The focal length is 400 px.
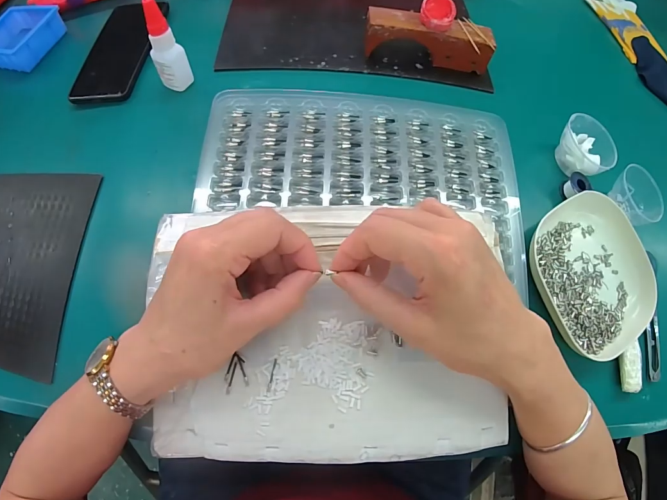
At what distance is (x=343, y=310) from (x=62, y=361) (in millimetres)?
244

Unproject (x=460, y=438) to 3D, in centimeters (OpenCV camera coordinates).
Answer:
(9.2, 12.8, 24.2)

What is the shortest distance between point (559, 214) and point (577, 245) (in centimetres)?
3.6

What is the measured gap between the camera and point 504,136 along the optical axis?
33.7 centimetres

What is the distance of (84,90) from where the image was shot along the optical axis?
35.1cm

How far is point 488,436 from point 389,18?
15.22 inches

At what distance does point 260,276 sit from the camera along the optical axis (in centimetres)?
26.0

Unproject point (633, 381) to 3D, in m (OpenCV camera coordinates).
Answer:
(0.295, 0.111, 0.283)

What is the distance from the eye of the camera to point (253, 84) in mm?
374

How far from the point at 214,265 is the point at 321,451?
0.464 ft

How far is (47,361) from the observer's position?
26.7 centimetres

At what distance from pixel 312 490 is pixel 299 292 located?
228mm

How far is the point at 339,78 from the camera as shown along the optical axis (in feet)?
1.246

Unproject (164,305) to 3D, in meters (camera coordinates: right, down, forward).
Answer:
(-0.096, 0.030, 0.208)

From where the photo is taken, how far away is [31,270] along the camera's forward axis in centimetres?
29.1

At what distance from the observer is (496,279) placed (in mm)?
208

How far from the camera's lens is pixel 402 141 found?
0.325m

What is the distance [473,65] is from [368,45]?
0.119 metres
